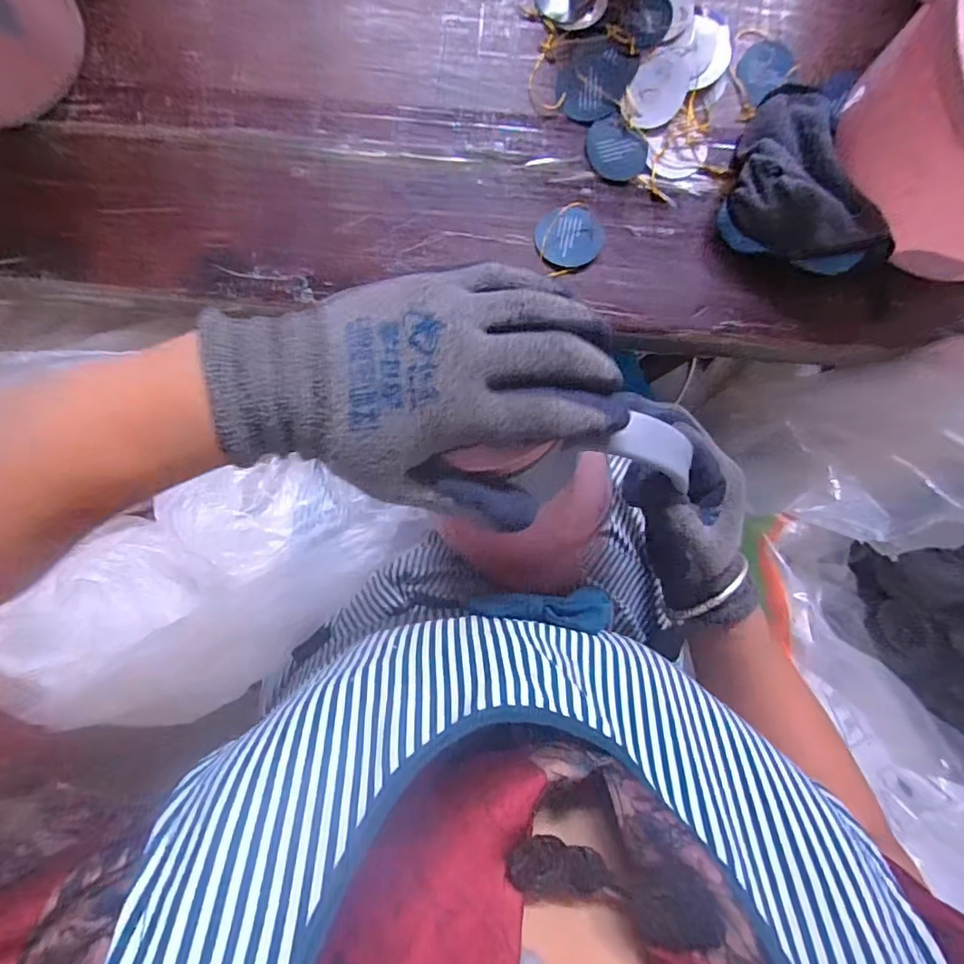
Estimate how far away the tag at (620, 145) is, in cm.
43.3
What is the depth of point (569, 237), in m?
0.43
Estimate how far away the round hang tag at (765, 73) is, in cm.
43.5
